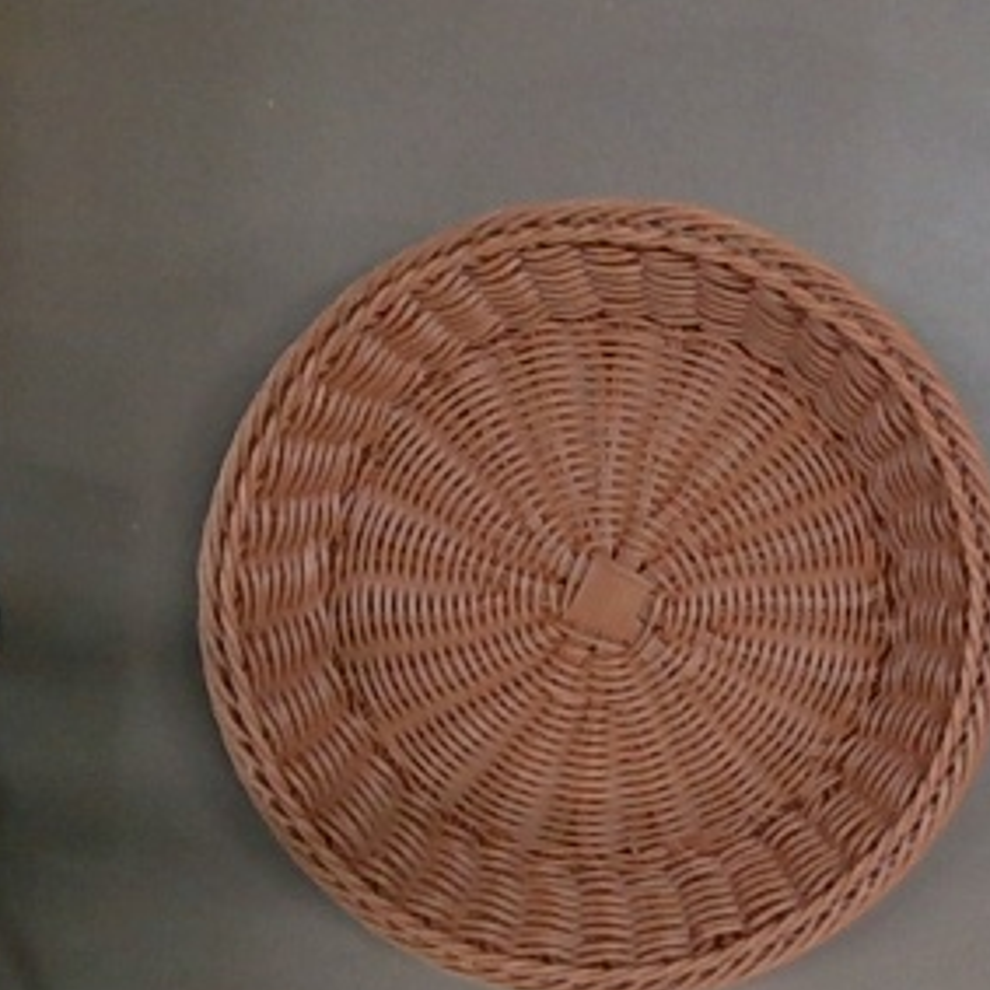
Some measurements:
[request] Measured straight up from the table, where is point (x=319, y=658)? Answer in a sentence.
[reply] Its height is 2.1 cm.
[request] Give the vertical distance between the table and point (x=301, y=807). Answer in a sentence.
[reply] Its height is 5.1 cm.
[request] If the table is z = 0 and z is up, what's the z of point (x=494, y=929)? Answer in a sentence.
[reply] It's 4.5 cm up.
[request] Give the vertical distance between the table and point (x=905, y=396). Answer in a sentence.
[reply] Its height is 5.8 cm.
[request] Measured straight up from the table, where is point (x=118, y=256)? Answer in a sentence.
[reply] It's 0.0 cm up.
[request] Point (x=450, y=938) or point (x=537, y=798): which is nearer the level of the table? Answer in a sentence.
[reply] It's point (x=537, y=798).
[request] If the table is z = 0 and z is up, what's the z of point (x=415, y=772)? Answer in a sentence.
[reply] Its height is 1.5 cm.
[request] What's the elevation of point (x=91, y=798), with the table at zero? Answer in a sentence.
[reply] Its height is 0.0 cm.
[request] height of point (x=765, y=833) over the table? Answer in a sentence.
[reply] It's 1.8 cm up.
